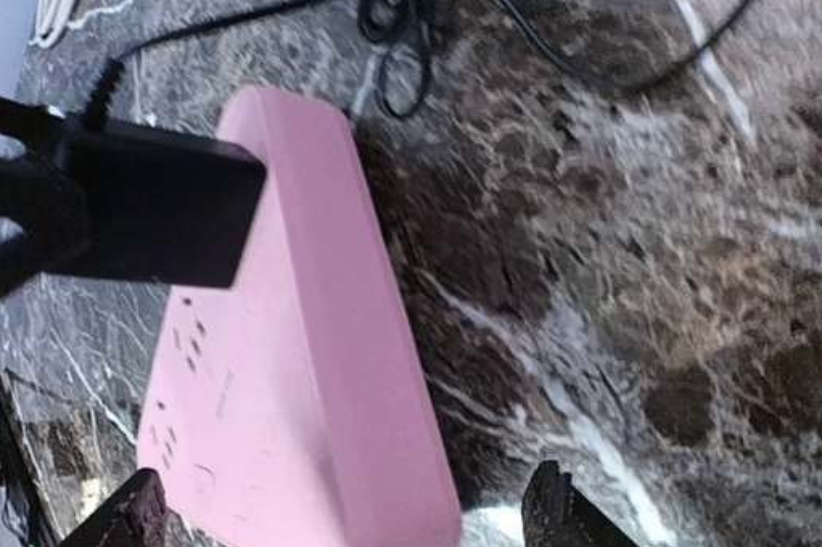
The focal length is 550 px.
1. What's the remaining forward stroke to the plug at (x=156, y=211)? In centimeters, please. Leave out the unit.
5.0
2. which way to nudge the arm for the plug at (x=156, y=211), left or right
left
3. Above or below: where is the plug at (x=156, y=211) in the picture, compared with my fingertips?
above
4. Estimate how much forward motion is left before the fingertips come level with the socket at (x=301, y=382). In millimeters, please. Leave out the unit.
23
